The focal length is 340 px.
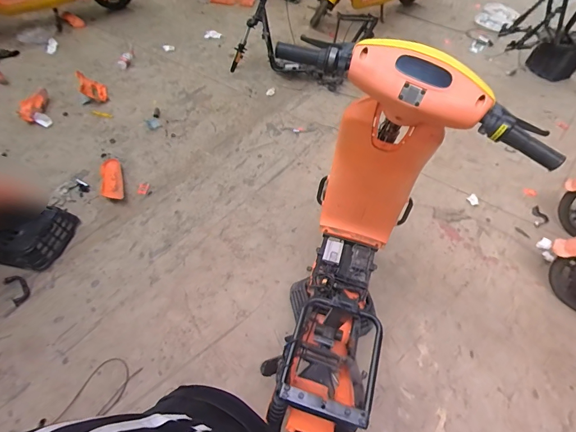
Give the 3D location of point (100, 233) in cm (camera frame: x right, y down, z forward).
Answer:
(-84.5, 8.0, 153.5)

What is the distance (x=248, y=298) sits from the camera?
58.98 inches

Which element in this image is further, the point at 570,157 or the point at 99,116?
the point at 570,157

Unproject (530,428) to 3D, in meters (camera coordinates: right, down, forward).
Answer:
(0.925, 0.814, 1.303)

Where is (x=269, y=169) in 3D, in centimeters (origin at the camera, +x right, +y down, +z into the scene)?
(-10.6, -26.3, 191.5)

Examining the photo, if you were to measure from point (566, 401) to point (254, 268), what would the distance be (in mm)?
1380

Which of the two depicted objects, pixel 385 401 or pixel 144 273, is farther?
pixel 144 273

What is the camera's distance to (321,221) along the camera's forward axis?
1370mm

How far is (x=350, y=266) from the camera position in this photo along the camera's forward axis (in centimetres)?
131.9

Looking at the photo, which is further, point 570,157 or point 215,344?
point 570,157

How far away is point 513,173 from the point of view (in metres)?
2.106

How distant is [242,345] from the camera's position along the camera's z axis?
54.45 inches

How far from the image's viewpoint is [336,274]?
4.258ft

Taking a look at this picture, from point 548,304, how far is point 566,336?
0.145m

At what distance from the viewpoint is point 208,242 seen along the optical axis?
1.605 meters

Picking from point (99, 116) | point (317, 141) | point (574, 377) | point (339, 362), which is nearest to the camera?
point (339, 362)

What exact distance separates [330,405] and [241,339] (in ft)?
2.281

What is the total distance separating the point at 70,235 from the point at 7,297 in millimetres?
315

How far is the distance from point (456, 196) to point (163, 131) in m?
1.682

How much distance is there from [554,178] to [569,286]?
82.5cm

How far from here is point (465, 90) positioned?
683 millimetres

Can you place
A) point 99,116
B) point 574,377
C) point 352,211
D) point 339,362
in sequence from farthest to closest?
point 99,116 > point 574,377 > point 352,211 > point 339,362

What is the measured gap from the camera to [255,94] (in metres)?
2.232
